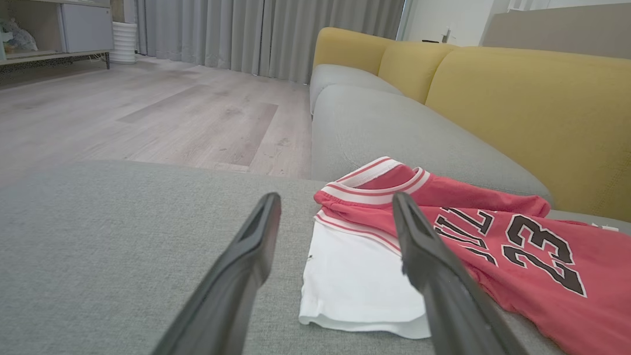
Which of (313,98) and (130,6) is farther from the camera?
(130,6)

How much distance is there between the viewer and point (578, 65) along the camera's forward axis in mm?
712

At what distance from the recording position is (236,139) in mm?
1514

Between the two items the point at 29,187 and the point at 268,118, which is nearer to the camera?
the point at 29,187

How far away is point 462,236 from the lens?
31.5cm

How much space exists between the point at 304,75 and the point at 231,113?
184.6cm

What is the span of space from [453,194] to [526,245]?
101 millimetres

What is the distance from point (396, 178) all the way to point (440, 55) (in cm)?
148.8

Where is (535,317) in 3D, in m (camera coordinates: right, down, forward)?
(0.171, 0.109, 0.205)

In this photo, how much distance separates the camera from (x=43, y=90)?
1.708m

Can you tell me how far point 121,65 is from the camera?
2700 millimetres

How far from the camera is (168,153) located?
1.239 metres

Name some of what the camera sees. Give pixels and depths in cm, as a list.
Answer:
- garment [520,265]: 27.4 cm

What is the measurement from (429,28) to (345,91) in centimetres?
166.5

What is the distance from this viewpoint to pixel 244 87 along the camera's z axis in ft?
8.899

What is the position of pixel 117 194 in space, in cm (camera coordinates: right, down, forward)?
(-21.2, 1.9, 31.6)

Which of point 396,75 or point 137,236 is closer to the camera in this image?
point 137,236

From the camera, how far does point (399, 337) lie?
194 millimetres
